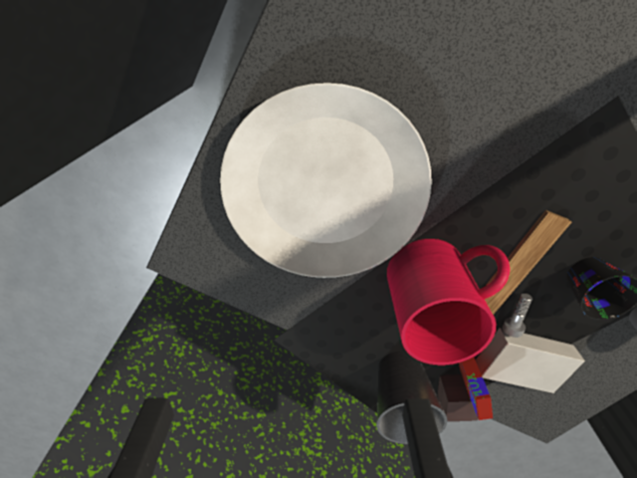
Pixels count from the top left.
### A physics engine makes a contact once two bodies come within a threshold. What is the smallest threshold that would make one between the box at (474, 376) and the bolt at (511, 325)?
Approximately 5 centimeters

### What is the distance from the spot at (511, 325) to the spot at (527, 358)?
Approximately 5 centimeters

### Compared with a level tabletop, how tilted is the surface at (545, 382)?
Approximately 0 deg

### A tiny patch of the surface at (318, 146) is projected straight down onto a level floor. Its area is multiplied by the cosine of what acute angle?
Approximately 0 deg

